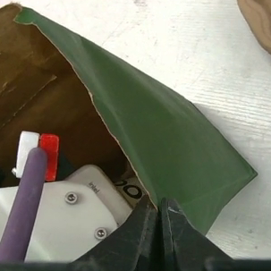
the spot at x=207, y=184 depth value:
19.9 cm
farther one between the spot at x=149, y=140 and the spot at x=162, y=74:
the spot at x=162, y=74
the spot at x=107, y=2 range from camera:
45.0 cm
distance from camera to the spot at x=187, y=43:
40.2 cm
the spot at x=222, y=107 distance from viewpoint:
38.0 cm
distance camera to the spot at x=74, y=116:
25.5 cm
